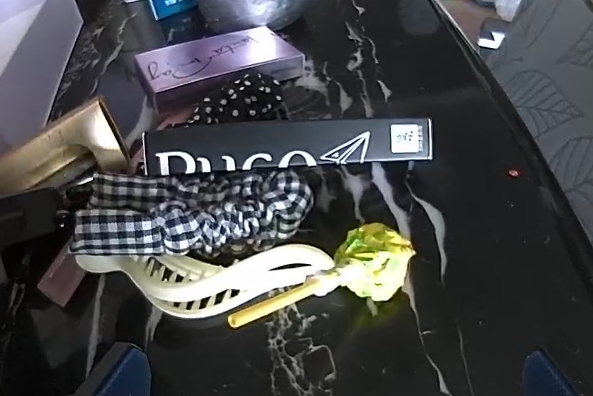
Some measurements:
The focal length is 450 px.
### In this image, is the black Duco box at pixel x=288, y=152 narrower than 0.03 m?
Yes

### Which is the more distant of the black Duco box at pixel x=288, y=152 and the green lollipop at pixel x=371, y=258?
The black Duco box

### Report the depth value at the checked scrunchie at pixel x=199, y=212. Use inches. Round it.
Approx. 6 in

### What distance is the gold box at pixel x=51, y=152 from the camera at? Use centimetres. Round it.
Approx. 18 cm

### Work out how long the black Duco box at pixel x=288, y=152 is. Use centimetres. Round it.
Approx. 12 cm

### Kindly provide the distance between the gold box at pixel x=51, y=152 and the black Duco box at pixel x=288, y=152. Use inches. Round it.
Approx. 4 in

